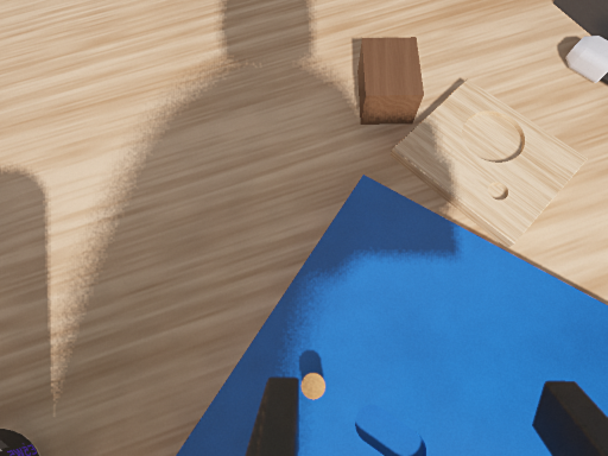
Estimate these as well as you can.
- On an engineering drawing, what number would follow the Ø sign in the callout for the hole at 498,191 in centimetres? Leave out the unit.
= 1.1
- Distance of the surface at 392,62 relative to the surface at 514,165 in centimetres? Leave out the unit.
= 8.8
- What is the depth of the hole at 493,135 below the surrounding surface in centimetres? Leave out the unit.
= 0.3
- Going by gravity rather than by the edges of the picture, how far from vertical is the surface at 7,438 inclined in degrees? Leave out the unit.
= 0
